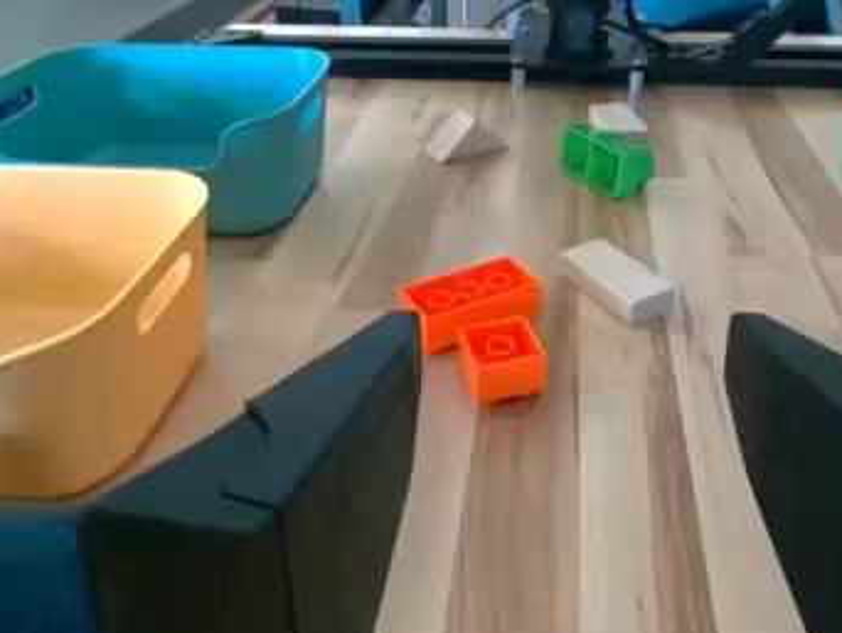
To be horizontally centred in the photo, the teal bin at x=205, y=109 would need to move right.
Horizontal move in the image needed to bring the small red-orange block at x=501, y=350 to the teal bin at x=205, y=109: left.
the depth move for the small red-orange block at x=501, y=350 to reach the teal bin at x=205, y=109, relative to the camera, is farther
In this shot, the vertical image direction of the teal bin at x=205, y=109 with respect to the small red-orange block at x=501, y=350 is up.
